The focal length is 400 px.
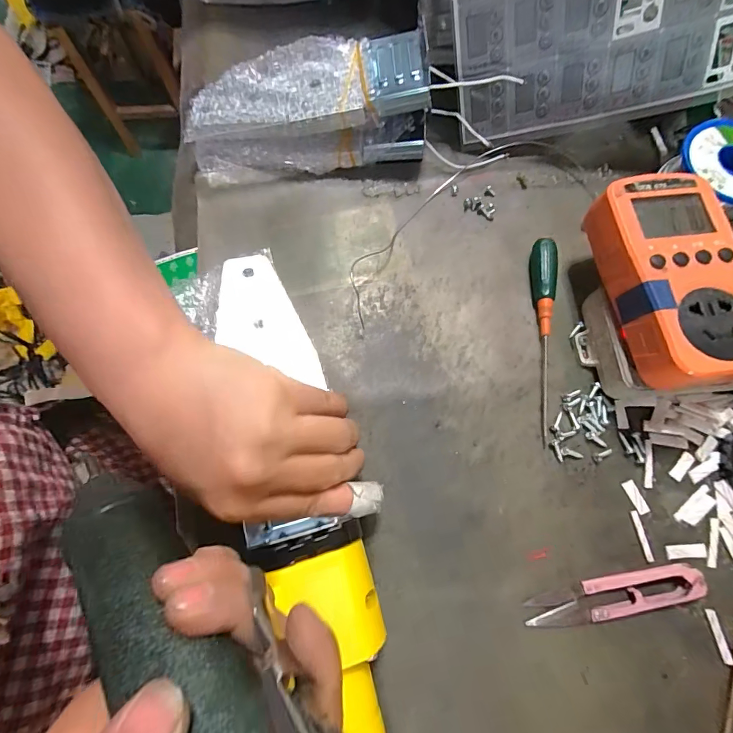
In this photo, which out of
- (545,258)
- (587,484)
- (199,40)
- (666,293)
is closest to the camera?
(666,293)

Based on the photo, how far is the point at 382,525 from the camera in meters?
0.249

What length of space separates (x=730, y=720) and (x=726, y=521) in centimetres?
10.4

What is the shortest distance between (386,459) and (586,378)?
0.485 feet

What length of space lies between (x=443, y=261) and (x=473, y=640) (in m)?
0.244

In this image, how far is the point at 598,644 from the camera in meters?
0.230

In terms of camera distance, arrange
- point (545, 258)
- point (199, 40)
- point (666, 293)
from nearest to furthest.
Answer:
point (666, 293) < point (545, 258) < point (199, 40)

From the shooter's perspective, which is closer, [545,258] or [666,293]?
[666,293]

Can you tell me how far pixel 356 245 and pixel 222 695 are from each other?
0.859ft

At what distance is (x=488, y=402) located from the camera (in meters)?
0.270

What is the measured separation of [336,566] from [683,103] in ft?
1.271

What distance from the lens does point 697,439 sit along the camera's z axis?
0.263 meters

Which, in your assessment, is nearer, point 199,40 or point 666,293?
point 666,293

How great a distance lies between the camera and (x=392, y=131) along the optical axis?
0.966 feet

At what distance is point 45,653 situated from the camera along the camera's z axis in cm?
20.6

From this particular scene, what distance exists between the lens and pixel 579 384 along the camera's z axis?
0.902 ft

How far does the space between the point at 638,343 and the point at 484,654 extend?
0.651 ft

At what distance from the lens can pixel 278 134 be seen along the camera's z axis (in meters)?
0.295

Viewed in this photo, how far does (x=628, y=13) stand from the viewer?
0.847 feet

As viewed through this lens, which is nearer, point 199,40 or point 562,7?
point 562,7

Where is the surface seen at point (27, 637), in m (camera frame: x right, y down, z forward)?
(-0.169, 0.135, 0.202)

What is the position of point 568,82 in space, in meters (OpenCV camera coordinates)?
(0.143, -0.201, 0.286)

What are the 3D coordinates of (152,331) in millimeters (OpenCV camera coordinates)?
(-99, -16, 187)
